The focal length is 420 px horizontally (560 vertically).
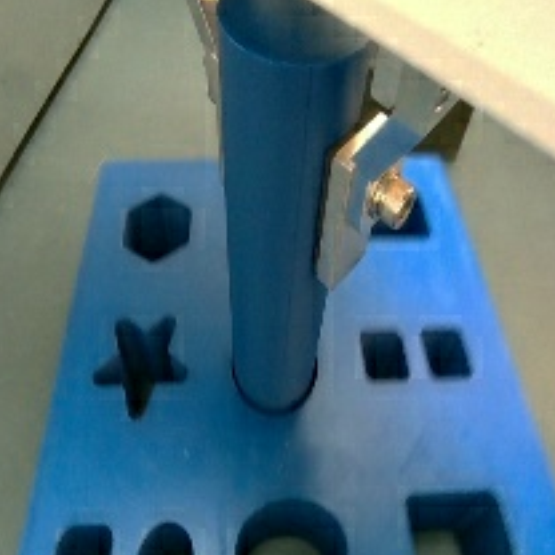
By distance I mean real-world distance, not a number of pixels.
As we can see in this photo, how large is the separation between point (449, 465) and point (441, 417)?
0.018m

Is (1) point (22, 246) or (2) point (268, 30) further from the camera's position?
(1) point (22, 246)

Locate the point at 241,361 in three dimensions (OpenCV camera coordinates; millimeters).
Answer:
(-15, 27, 178)

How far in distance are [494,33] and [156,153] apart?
0.327 m

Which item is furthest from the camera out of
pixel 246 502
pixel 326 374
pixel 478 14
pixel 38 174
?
pixel 38 174

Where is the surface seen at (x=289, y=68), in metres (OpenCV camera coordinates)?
(0.003, -0.035, 0.095)

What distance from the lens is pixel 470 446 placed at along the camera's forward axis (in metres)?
0.192

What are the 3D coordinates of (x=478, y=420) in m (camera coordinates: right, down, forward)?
(0.095, 0.051, 0.198)

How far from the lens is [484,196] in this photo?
0.351 metres

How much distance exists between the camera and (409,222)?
281mm

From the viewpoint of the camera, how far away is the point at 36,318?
0.268 metres

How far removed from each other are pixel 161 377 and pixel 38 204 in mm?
169

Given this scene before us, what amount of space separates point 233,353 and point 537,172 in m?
0.319

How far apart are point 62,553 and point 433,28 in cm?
18.8

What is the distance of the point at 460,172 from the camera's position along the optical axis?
0.364 m

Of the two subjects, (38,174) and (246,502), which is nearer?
(246,502)

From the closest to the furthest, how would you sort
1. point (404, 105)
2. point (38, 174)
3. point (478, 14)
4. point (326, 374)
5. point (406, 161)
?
1. point (478, 14)
2. point (404, 105)
3. point (326, 374)
4. point (406, 161)
5. point (38, 174)

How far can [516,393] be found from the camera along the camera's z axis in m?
0.207

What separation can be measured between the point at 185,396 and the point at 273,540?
71 mm

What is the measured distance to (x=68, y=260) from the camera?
0.962ft

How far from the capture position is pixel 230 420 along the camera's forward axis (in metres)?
0.191

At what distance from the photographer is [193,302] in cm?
22.2

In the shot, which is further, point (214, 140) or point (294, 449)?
point (214, 140)
